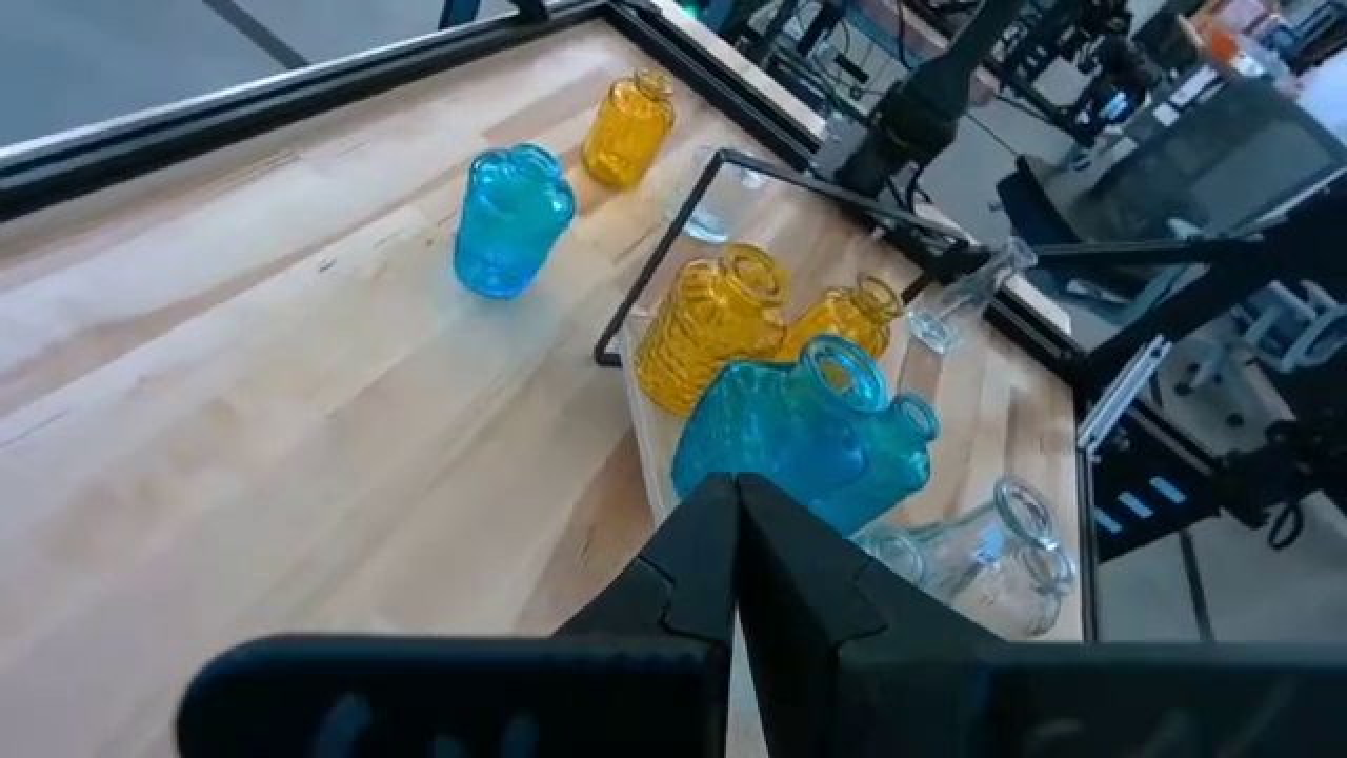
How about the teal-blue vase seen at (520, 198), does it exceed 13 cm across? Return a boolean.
false
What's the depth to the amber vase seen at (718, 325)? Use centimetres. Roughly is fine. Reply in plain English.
That's 38 cm.
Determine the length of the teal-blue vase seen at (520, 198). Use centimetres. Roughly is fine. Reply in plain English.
Estimated 10 cm.
